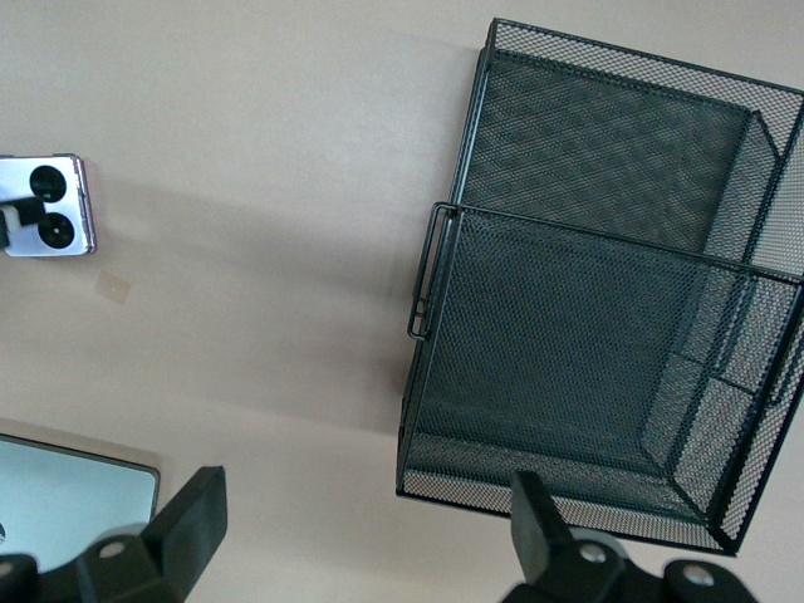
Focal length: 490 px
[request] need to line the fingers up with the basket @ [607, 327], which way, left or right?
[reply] right
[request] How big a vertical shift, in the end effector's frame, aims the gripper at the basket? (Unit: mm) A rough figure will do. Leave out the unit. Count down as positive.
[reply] -3
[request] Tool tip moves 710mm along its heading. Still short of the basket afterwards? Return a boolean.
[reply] false
